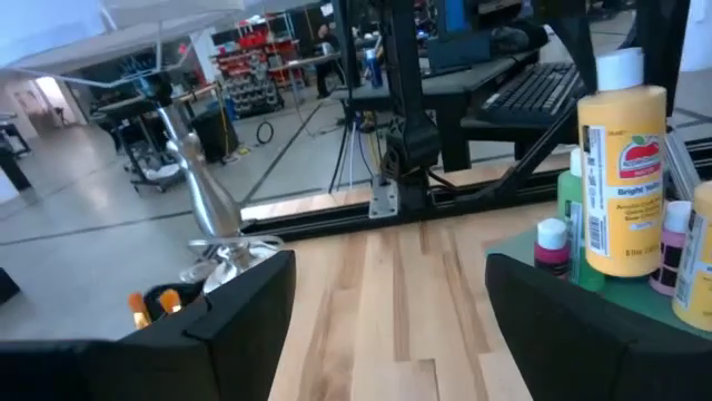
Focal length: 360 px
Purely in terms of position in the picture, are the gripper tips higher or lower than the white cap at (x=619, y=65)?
lower

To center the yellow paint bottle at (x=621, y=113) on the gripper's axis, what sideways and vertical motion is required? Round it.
16 cm right; 3 cm up

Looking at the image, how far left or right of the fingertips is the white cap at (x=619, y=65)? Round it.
16 cm right

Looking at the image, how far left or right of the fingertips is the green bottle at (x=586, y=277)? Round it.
24 cm right

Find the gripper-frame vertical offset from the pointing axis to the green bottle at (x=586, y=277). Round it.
15 cm down

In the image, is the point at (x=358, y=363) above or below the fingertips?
below

